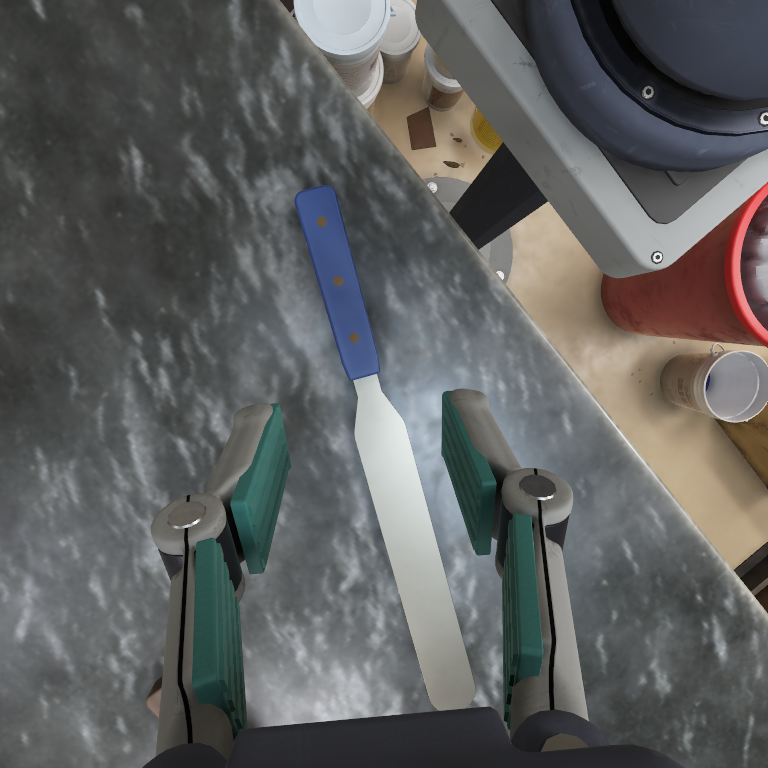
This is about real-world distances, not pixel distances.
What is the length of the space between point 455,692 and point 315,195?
1.129 ft

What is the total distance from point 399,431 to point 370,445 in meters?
0.021

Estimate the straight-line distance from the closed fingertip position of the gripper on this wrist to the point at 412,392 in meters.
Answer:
0.166

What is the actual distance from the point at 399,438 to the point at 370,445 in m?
0.019

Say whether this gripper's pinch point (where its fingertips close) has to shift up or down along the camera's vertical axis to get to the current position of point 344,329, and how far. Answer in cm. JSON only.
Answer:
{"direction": "up", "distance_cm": 5.3}

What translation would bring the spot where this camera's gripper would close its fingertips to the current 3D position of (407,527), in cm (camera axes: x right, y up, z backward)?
(2.1, -7.5, -16.7)

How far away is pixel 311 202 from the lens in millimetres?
263

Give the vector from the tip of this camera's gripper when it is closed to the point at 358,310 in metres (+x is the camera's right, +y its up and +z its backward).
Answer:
(-0.010, 0.065, -0.138)

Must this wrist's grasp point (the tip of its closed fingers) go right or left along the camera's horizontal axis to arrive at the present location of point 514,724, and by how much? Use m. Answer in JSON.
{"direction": "right", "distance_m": 0.025}

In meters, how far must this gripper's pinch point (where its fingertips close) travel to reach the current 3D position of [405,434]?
0.160

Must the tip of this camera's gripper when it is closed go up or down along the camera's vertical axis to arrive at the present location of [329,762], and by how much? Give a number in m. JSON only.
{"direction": "down", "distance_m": 0.021}

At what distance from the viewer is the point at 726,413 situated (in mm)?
1126

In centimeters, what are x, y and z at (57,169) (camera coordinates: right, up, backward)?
(-19.4, 12.8, -27.0)

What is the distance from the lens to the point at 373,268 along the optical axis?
0.944 feet

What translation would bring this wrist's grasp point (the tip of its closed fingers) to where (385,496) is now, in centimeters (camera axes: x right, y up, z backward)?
(0.7, -5.3, -16.3)

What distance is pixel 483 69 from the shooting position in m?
0.181

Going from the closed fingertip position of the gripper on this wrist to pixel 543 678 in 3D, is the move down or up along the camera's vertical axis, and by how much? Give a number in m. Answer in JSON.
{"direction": "down", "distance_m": 0.026}

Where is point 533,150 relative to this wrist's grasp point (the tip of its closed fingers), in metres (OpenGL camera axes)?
(0.069, 0.119, -0.057)

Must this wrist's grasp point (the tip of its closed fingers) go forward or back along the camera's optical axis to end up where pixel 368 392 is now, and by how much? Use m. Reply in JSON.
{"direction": "forward", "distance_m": 0.153}

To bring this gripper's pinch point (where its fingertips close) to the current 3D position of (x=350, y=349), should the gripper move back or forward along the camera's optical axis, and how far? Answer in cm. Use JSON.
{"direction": "forward", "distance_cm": 14.1}
